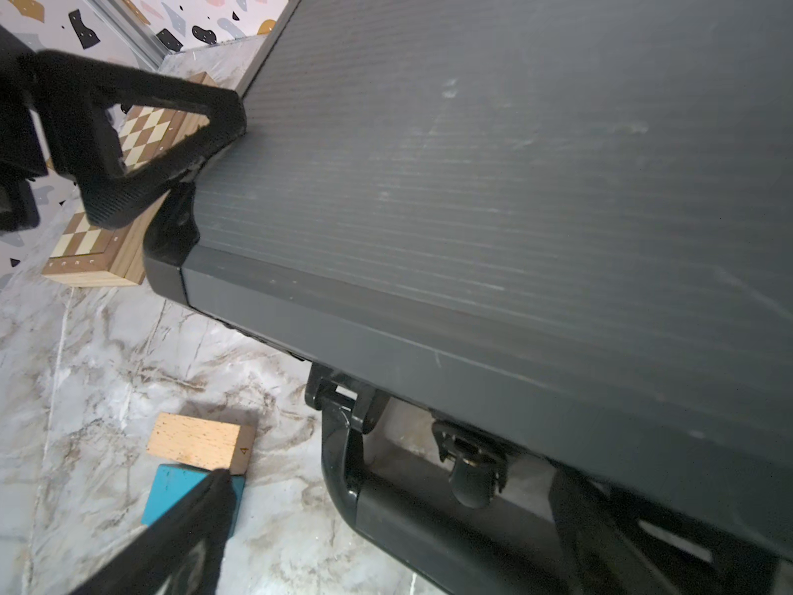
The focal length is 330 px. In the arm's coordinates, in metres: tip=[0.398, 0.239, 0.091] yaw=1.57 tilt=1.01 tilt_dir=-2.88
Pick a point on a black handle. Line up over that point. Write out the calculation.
Black handle: pixel (415, 514)
Spot straight below the gripper: (443, 487)
Error right in the image ≈ -0.015 m
Error up in the image ≈ -0.010 m
Image right, in the arm's axes = (cos(yaw), sin(yaw)) = (cos(1.57), sin(1.57)) = (0.001, 1.000)
Image up, in the arm's axes = (-sin(yaw), cos(yaw)) = (-1.000, 0.001)
Move = error right × image right + error up × image up = -0.015 × (0.001, 1.000) + (-0.010) × (-1.000, 0.001) = (0.010, -0.015) m
New position = tip + move = (0.398, 0.239) + (0.010, -0.015) = (0.408, 0.224) m
Distance to move = √(0.010² + (-0.015)²) = 0.018 m
Lined up before the move (within 0.02 m)? 0.018 < 0.02, so yes
